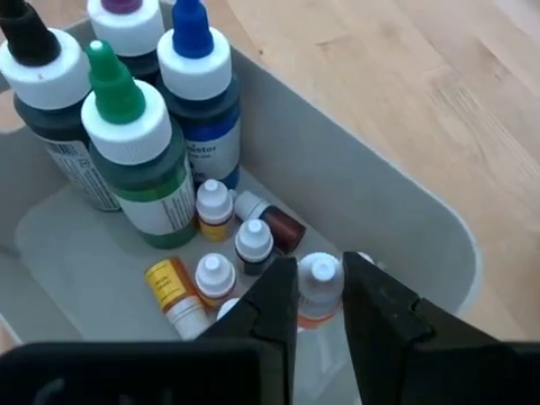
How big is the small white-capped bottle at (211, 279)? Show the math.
Real size ≈ 1.9 cm
Edge pixels: (199, 292), (230, 262)
Size in pixels = √((230 − 199)² + (292 − 262)²) = 43 px
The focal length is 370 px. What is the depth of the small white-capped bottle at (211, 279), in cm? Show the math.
Distance from the camera = focal length × real size ÷ size in pixels = 370 × 1.9 ÷ 43 = 16.3 cm
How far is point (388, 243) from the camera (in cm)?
16.6
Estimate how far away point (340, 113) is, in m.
0.26
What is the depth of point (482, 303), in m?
0.20
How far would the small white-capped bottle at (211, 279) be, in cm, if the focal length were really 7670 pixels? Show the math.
Distance from the camera = focal length × real size ÷ size in pixels = 7670 × 1.9 ÷ 43 = 338.9 cm
